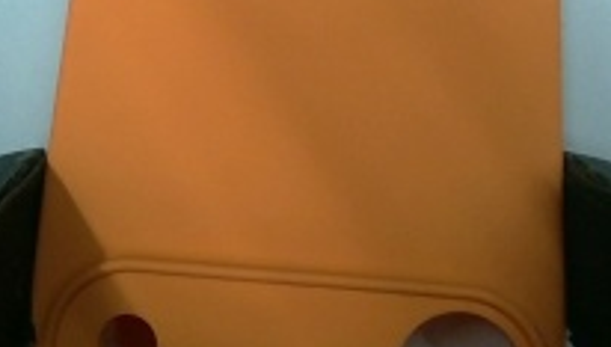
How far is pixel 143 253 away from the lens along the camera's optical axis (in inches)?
3.14

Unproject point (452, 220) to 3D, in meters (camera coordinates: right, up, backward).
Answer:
(0.018, -0.006, -0.084)

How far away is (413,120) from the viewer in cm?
8.5

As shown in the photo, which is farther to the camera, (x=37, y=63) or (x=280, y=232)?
(x=37, y=63)

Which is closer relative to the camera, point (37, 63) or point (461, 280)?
point (461, 280)

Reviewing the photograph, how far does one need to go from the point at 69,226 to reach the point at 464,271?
0.163 ft

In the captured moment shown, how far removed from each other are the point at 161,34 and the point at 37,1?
0.119 ft

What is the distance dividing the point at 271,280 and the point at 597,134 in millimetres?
64

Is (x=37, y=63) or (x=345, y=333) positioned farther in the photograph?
(x=37, y=63)

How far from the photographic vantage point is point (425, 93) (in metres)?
0.086

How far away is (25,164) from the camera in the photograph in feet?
0.257

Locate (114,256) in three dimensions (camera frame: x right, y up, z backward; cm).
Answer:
(-2.4, -1.0, -7.9)

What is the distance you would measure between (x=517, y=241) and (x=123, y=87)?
0.177ft

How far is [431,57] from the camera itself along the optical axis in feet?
0.286

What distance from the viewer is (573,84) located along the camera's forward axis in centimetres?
11.2

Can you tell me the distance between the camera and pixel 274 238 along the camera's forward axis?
0.081m

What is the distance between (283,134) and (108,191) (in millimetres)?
24

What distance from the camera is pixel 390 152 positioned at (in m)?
0.084

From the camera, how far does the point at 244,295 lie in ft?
0.261

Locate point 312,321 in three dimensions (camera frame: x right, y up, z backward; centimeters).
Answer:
(0.1, -1.8, -8.0)

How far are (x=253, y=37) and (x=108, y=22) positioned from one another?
0.020m
